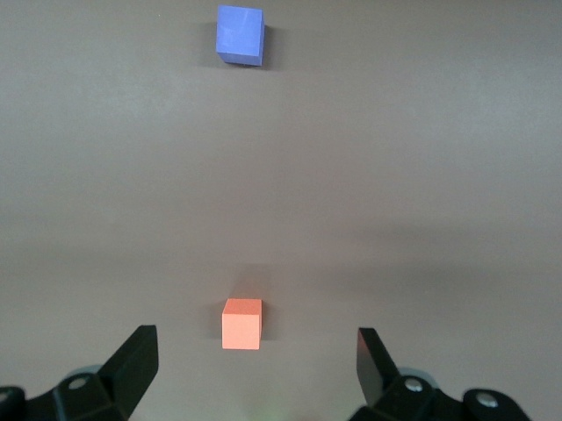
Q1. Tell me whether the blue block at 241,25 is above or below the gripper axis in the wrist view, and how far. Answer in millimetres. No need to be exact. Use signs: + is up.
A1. 277

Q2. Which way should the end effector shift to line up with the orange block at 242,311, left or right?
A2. left

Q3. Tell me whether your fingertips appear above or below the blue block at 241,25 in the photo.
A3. below

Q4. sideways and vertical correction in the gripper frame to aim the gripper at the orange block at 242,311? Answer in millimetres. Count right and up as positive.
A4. -51, -147

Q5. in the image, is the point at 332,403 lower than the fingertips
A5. yes

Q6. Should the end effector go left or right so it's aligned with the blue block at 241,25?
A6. left

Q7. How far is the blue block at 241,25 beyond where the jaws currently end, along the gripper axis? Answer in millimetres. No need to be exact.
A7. 329

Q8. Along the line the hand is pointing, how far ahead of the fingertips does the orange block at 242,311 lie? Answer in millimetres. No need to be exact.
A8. 374

